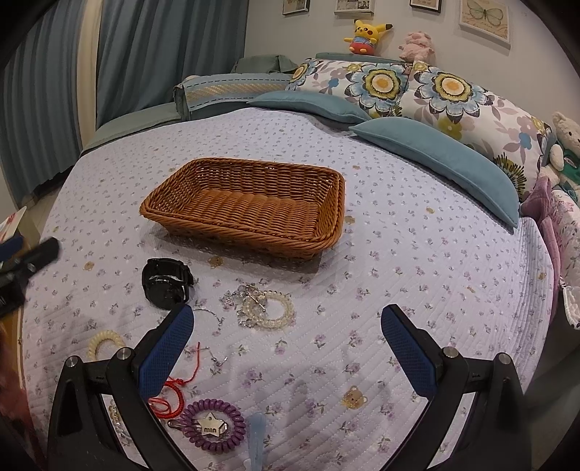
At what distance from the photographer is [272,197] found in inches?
15.18

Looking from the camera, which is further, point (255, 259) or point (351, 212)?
point (351, 212)

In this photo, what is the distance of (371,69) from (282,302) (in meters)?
1.071

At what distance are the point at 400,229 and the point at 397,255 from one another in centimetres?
10.4

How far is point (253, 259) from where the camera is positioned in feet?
0.958

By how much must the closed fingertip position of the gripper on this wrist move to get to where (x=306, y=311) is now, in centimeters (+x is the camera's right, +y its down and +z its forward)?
(1.8, 3.9, 10.6)

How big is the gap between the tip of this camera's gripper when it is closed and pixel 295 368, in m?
0.100

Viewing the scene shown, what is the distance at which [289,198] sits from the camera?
385mm

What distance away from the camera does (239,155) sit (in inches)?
21.80

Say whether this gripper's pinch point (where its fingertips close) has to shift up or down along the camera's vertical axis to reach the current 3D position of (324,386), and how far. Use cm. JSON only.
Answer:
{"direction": "down", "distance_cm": 9.5}

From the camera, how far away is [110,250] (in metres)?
0.270

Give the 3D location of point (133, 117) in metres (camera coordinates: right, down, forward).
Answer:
(-1.185, -0.947, 1.196)

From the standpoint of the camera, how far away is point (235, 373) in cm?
17.8

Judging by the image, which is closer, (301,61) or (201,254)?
(201,254)

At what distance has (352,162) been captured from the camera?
56.8 cm

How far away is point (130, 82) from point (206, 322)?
2.356m

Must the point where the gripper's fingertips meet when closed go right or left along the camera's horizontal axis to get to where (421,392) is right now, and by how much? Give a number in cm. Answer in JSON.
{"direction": "right", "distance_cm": 5.0}

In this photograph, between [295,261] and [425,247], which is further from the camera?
[425,247]

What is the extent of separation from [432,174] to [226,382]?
697 mm

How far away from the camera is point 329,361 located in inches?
7.47

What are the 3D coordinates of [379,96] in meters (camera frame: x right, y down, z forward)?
(0.392, -0.633, 0.760)

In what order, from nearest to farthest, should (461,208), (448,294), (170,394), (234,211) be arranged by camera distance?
(170,394), (448,294), (234,211), (461,208)

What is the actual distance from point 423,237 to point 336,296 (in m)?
0.249

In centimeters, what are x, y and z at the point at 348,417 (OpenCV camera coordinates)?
(5.2, 15.4, 14.5)

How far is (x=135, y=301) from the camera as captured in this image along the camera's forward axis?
21.6 cm

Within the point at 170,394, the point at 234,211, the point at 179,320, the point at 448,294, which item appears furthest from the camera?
the point at 234,211

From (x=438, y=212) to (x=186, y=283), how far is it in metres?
0.500
